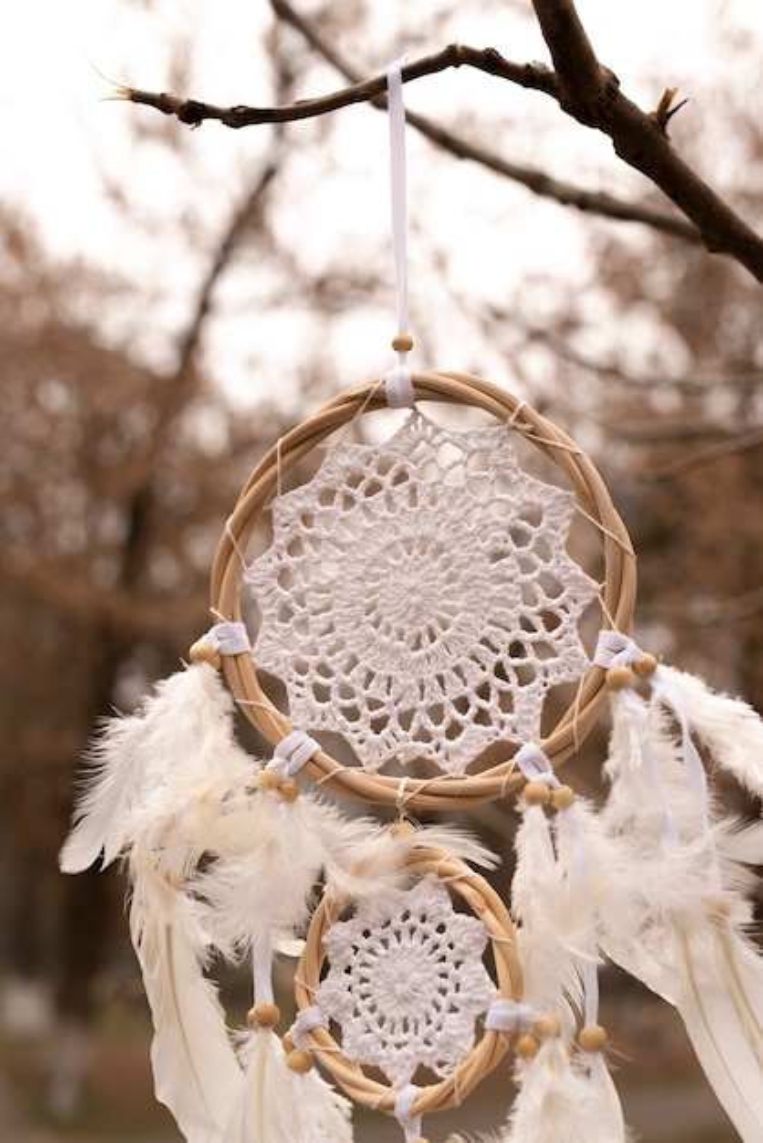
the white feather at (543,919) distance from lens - 86.9cm
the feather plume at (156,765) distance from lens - 92.7cm
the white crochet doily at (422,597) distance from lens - 92.2cm
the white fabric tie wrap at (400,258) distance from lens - 92.7cm
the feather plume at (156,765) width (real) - 5.6cm
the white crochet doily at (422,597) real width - 16.3cm
